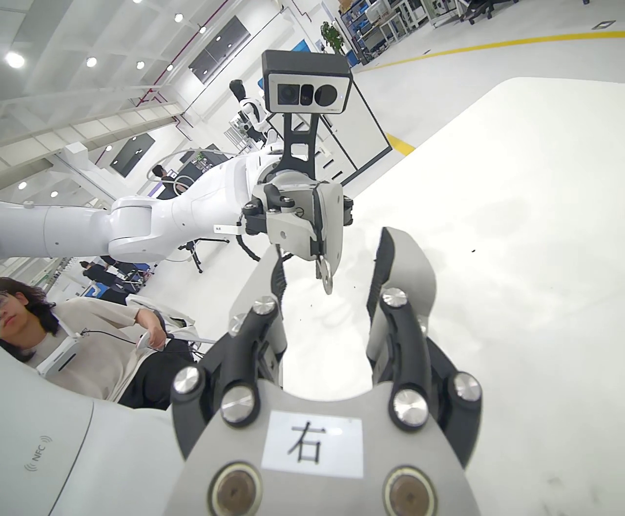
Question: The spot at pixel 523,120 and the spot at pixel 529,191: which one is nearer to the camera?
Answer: spot at pixel 529,191

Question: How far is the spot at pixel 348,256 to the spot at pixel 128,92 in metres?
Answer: 7.272

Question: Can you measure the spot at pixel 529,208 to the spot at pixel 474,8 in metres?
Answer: 5.050

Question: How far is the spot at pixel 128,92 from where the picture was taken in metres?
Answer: 4.919

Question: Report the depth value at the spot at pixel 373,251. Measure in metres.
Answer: 0.370

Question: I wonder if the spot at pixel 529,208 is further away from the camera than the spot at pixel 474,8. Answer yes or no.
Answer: no

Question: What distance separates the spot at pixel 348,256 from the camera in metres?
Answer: 0.409

